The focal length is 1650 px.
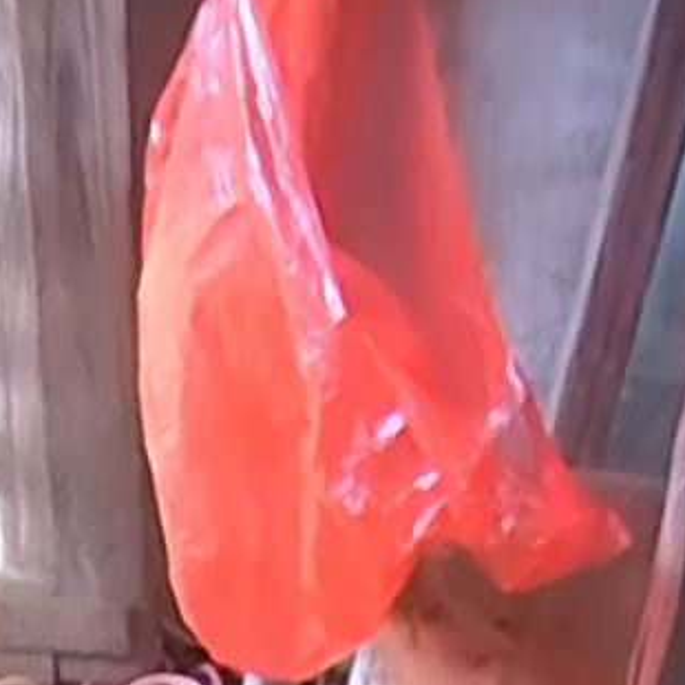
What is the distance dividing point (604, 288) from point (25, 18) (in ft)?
1.355

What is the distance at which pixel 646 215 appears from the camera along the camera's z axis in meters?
1.087

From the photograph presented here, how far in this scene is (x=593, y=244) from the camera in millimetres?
1118

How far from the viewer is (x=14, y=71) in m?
1.011

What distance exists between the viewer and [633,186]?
109.0cm

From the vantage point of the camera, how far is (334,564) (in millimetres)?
716

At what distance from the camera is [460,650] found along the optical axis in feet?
2.921

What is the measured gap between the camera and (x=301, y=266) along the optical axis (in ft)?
2.346

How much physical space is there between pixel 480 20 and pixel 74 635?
0.506 meters

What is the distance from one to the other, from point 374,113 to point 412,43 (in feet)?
0.126

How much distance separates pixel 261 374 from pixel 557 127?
1.459ft

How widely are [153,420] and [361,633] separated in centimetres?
15.9

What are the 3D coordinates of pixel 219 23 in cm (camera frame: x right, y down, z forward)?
(-5.9, -15.0, 79.8)

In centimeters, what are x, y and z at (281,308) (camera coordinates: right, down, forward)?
(-2.7, -1.5, 73.5)

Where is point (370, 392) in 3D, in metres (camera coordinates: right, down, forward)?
(0.011, 0.021, 0.689)

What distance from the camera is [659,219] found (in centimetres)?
107.9

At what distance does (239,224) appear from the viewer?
2.468 ft
